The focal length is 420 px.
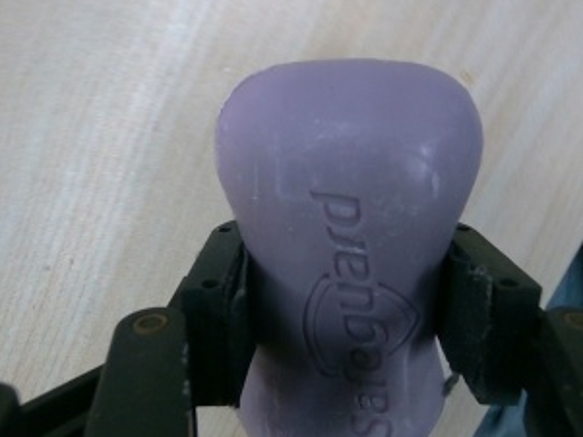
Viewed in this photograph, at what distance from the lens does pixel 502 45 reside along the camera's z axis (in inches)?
4.90

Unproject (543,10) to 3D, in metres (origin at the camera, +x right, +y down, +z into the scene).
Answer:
(0.076, -0.063, 0.124)

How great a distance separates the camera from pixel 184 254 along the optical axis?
12.9 cm

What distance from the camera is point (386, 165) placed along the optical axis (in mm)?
69

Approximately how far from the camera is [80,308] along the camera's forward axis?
0.130 metres

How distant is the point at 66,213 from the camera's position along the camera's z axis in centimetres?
12.4

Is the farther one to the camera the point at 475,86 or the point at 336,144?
the point at 475,86

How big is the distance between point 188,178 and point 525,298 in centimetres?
9.2

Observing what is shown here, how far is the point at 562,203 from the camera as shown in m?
0.136

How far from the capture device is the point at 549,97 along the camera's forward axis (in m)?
0.129

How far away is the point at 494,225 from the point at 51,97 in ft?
0.454

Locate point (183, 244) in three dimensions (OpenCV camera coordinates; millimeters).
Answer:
(-33, 8, 128)

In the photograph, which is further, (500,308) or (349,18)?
(349,18)

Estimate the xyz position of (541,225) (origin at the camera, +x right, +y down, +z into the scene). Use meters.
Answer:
(0.083, 0.002, 0.137)

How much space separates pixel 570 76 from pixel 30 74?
15.9 cm

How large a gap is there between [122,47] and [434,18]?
0.089 metres

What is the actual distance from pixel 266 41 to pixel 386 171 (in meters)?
0.069

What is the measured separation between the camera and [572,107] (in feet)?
0.426

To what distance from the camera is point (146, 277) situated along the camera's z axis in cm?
12.9

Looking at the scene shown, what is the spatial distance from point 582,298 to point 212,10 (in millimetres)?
180
